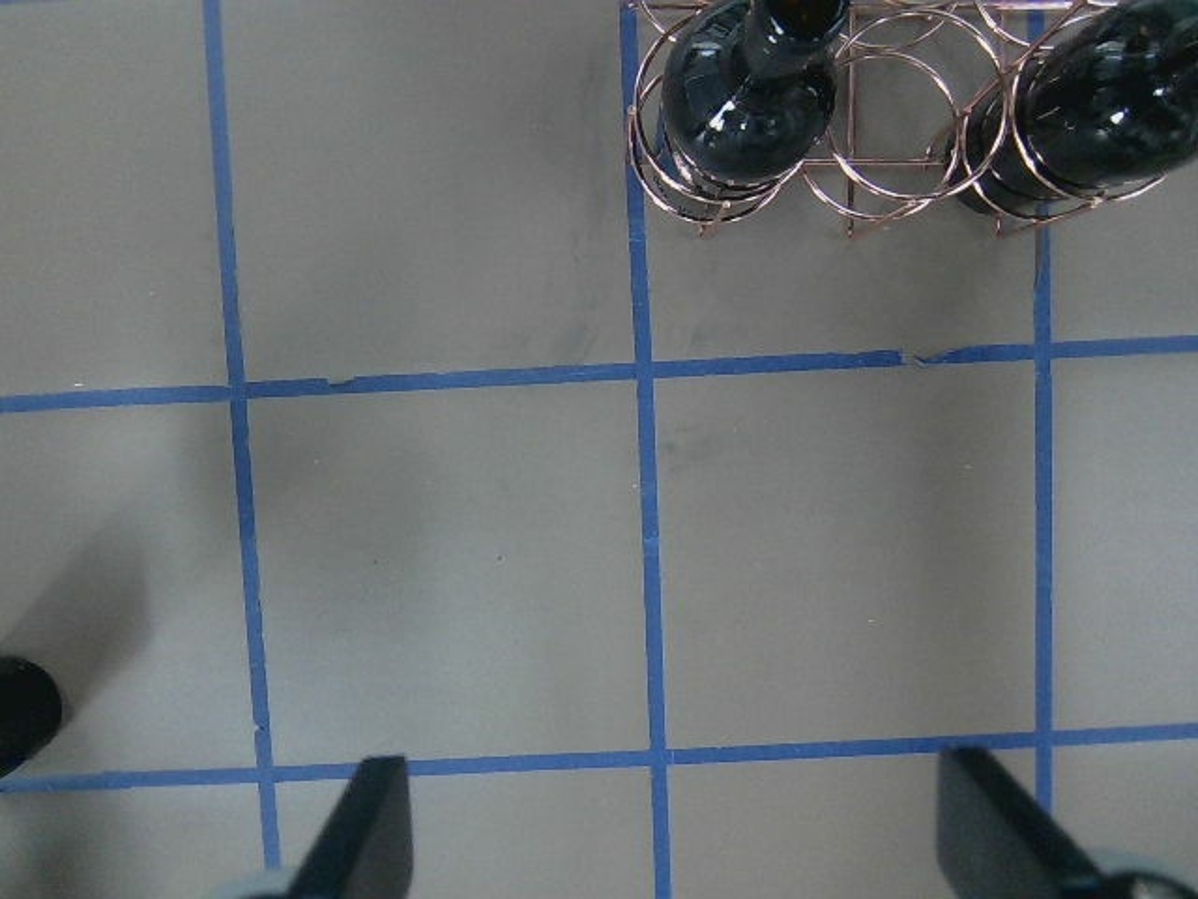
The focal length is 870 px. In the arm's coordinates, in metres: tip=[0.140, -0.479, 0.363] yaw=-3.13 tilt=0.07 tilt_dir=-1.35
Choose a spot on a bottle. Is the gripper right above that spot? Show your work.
Bottle: pixel (751, 75)
Where the gripper would land: (634, 530)
Offset right in the image ~ 0.041 m
Offset up in the image ~ 0.188 m
Image right, in the arm's axes = (cos(yaw), sin(yaw)) = (cos(-3.13), sin(-3.13)) = (-1.000, -0.012)
Image up, in the arm's axes = (-sin(yaw), cos(yaw)) = (0.012, -1.000)
Move = offset right * image right + offset up * image up = 0.041 * (-1.000, -0.012) + 0.188 * (0.012, -1.000) = (-0.039, -0.188) m
Goal = tip + move = (0.140, -0.479) + (-0.039, -0.188) = (0.101, -0.667) m
Length of the move = sqrt((-0.039)**2 + (-0.188)**2) = 0.192 m
Lined up (within 0.02 m)? 0.192 >= 0.02, so no
